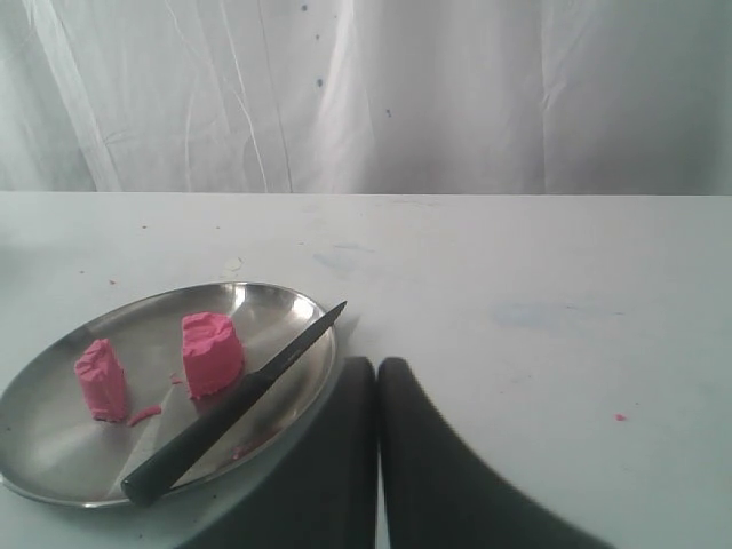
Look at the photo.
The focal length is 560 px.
If the goal is to get the pink dough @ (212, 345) farther from the photo's vertical midline, should I tap its right or left side? right
Measuring sideways from the plate @ (64, 458), which edge of the frame, left or right, could a ruler reach in the shortest distance? left
To get the pink dough out of the picture by the shortest sideways route, do I slide it left or right? left
